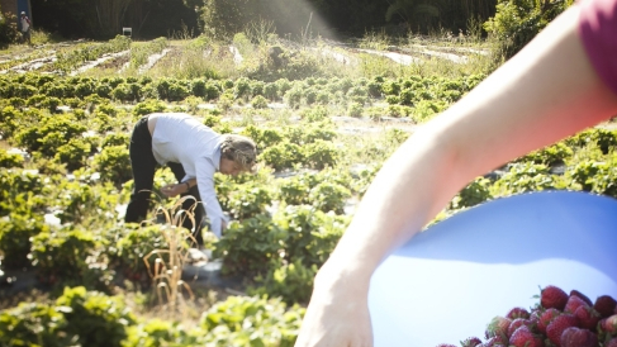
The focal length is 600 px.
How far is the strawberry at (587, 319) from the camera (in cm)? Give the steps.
Endpoints: (574, 311), (597, 322)
Real size ≈ 4.2 cm
Size in the image = √((597 - 574)² + (322 - 311)²) = 25 px
Depth = focal length · real size / size in the image = 600 · 4.2 / 25 = 100.8 cm
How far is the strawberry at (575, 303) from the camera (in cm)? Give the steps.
Endpoints: (564, 305), (591, 305)
Real size ≈ 4.3 cm
Size in the image = 591 - 564 = 27 px
Depth = focal length · real size / size in the image = 600 · 4.3 / 27 = 95.6 cm
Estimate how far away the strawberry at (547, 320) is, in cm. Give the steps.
Endpoints: (558, 310), (540, 332)
Real size ≈ 4.7 cm
Size in the image = √((558 - 540)² + (332 - 310)²) = 28 px
Depth = focal length · real size / size in the image = 600 · 4.7 / 28 = 100.7 cm
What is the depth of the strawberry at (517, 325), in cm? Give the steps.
Endpoints: (507, 329), (532, 323)
Real size ≈ 4.2 cm
Size in the image = √((532 - 507)² + (329 - 323)²) = 26 px
Depth = focal length · real size / size in the image = 600 · 4.2 / 26 = 96.9 cm
